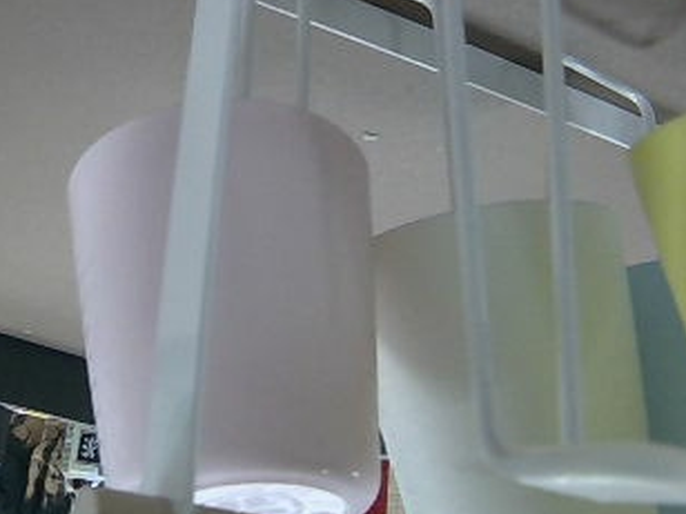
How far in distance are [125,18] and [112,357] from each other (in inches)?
6.19

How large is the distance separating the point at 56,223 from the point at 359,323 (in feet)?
1.10

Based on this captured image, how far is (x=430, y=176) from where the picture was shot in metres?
0.44

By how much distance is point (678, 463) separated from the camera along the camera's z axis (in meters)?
0.14

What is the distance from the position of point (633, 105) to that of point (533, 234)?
0.439ft

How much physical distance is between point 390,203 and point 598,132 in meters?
0.13

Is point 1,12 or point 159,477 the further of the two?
point 1,12

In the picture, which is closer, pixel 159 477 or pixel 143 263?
pixel 159 477

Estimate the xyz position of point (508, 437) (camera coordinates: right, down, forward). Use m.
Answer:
(0.037, 0.041, 0.247)

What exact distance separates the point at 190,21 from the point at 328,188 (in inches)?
5.10

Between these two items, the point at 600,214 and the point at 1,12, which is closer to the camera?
the point at 600,214

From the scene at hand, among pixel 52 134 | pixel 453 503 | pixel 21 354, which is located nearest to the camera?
pixel 453 503

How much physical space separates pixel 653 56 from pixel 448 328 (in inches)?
5.40

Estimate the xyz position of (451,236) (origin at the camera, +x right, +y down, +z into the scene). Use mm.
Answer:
(26, -5, 257)

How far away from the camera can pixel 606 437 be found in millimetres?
256

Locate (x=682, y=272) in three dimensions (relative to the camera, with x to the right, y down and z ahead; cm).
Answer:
(6.4, 0.3, 20.7)

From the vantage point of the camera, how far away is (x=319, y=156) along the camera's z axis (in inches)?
9.22

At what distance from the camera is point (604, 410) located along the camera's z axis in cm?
25.6

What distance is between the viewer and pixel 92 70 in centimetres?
37.0

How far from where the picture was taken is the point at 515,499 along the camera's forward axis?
0.24 meters

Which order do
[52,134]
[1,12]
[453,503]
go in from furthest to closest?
[52,134] → [1,12] → [453,503]

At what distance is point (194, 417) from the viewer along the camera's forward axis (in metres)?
0.17

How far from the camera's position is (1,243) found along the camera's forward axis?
1.839ft
